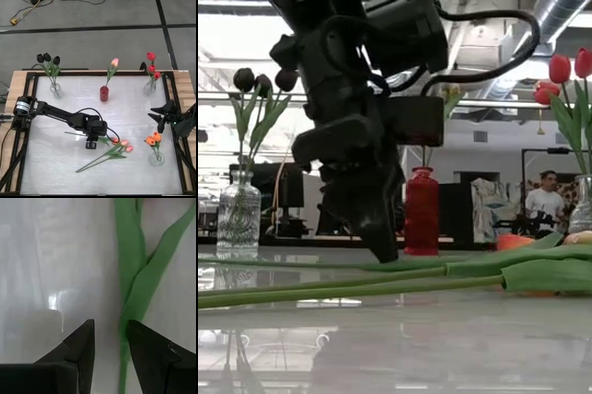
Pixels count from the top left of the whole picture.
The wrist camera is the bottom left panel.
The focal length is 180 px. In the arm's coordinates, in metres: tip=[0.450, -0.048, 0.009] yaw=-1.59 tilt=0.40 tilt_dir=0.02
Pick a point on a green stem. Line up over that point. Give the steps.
Green stem: pixel (123, 362)
Where the gripper would land: (110, 326)
Gap right in the picture ~ 0.009 m
Gap up in the picture ~ -0.026 m
Picture right, in the arm's axes = (cos(yaw), sin(yaw)) = (cos(-1.59), sin(-1.59)) = (-0.019, -1.000)
Picture up, in the arm's axes = (-sin(yaw), cos(yaw)) = (1.000, -0.019)
Move = gap right * picture right + gap up * picture up = 0.009 * (-0.019, -1.000) + (-0.026) * (1.000, -0.019) = (-0.026, -0.009) m
Goal = tip + move = (0.450, -0.048) + (-0.026, -0.009) = (0.424, -0.057) m
Distance to move = sqrt((-0.026)**2 + (-0.009)**2) = 0.028 m
Lined up already (within 0.02 m)? 0.028 >= 0.02, so no
